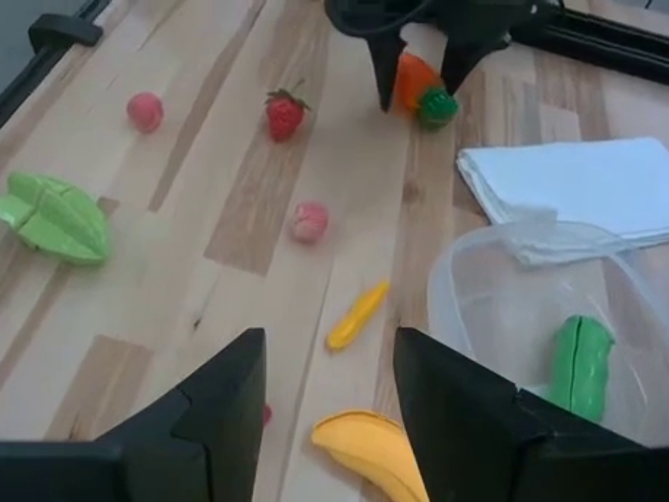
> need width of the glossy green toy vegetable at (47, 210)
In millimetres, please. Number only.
46
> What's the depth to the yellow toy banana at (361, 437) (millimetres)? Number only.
258
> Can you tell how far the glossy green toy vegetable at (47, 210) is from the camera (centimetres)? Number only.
28.8
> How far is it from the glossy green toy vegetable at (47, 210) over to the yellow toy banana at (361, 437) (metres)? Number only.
0.229
